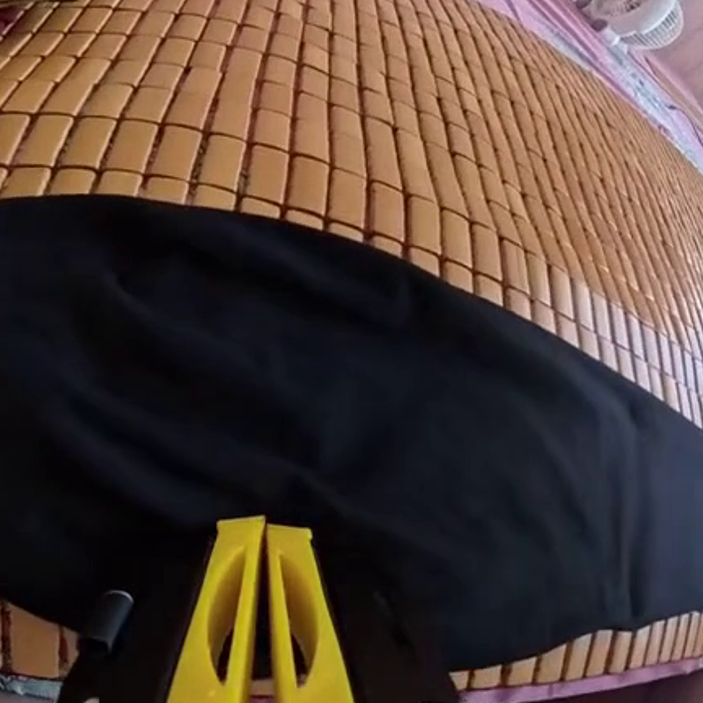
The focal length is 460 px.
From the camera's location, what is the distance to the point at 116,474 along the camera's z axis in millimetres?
149

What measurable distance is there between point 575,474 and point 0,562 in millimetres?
291

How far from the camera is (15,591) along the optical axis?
122 mm

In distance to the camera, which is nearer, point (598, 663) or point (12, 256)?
point (12, 256)

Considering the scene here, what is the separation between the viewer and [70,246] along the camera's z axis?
0.593 feet

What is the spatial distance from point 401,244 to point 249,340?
0.124m

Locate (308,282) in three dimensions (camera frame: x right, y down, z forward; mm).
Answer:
(-19, -32, 214)

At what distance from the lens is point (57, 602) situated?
127 millimetres

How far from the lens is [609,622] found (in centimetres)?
23.7

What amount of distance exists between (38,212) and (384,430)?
18.8cm

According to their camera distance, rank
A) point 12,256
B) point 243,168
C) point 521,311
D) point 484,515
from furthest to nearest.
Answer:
point 521,311 → point 243,168 → point 484,515 → point 12,256

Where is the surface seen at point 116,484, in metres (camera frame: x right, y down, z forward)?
(-0.085, 0.044, 0.148)

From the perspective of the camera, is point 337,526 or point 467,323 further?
point 467,323

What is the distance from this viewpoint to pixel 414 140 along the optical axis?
341 millimetres

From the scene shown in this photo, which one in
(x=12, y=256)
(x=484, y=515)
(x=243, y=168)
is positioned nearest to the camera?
(x=12, y=256)

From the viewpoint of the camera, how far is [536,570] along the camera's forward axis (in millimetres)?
215

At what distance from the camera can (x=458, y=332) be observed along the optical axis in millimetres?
246

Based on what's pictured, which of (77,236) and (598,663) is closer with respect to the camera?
(77,236)

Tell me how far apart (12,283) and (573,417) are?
302 mm

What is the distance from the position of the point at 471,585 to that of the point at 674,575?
0.226 m

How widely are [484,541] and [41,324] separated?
0.220 metres

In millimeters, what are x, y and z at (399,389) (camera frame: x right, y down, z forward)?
(23, 17, 221)

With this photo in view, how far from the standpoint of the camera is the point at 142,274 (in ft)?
0.626
